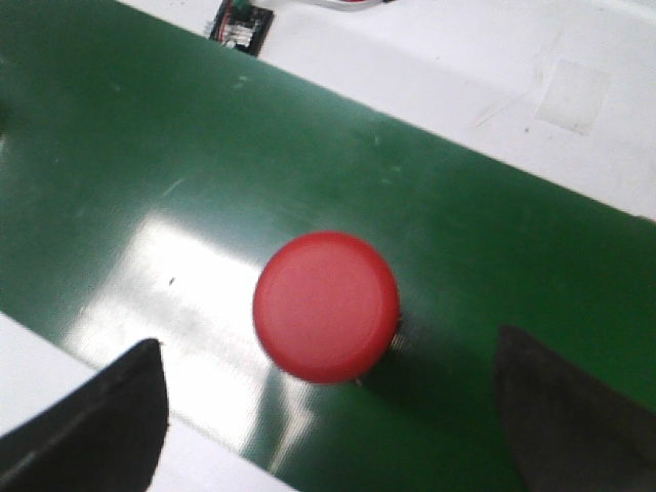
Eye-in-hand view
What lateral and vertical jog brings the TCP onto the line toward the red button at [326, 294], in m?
Left by 0.003m / up by 0.019m
